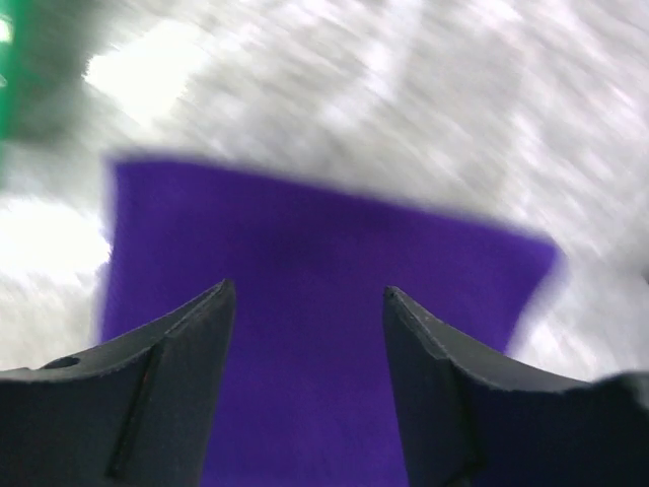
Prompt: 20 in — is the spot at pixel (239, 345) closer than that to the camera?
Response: Yes.

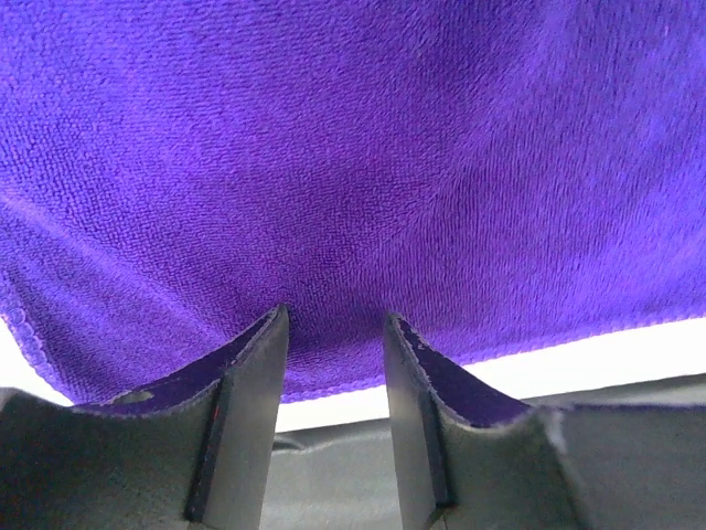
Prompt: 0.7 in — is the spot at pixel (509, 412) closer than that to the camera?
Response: No.

